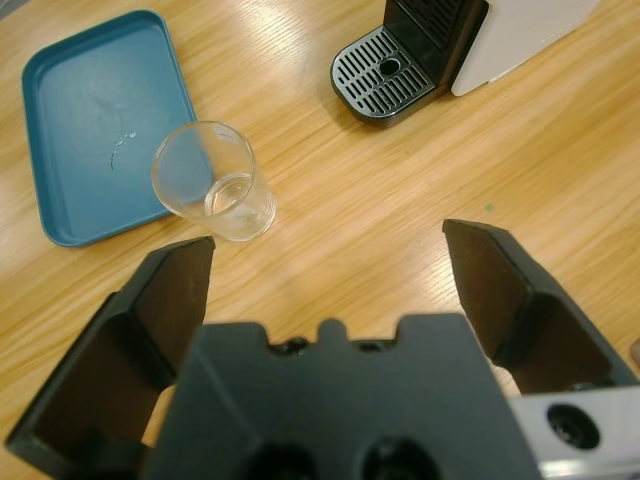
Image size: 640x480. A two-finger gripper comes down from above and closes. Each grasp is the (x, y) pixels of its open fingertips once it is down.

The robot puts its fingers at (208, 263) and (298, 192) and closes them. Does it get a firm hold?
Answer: No

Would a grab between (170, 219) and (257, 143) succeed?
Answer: Yes

